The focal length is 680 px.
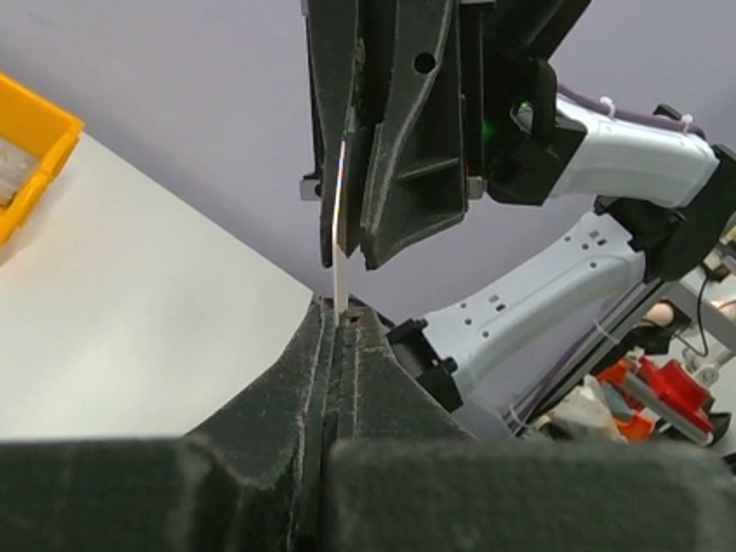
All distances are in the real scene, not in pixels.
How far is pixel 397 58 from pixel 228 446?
0.196 metres

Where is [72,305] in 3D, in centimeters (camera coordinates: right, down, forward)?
(-24.7, 2.4, 57.2)

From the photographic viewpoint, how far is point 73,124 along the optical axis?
63.6 centimetres

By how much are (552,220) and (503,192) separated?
0.486 metres

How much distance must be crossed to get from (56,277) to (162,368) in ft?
0.394

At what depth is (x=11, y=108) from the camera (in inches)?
24.70

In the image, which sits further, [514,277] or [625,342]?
[625,342]

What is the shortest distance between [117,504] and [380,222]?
18.2 centimetres

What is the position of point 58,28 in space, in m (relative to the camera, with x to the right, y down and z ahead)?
(-0.364, -0.291, 0.786)

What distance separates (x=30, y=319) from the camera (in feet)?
1.738

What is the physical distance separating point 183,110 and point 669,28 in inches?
22.58

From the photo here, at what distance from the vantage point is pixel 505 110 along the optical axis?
1.210 ft

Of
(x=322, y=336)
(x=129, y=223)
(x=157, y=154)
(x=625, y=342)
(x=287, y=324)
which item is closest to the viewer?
(x=322, y=336)

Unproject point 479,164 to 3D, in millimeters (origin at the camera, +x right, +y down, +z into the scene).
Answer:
(47, -48, 288)

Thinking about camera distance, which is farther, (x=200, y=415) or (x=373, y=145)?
(x=200, y=415)

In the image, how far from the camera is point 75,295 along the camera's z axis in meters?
0.583

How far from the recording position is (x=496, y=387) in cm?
92.7

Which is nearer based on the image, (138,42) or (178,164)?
(138,42)

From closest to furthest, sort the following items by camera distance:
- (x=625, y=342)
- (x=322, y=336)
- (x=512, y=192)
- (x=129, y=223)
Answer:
(x=322, y=336) → (x=512, y=192) → (x=129, y=223) → (x=625, y=342)

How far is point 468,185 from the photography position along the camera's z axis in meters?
0.283

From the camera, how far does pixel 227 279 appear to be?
2.495 ft

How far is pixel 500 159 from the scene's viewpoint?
0.377m

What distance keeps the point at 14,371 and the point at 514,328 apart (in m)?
0.384
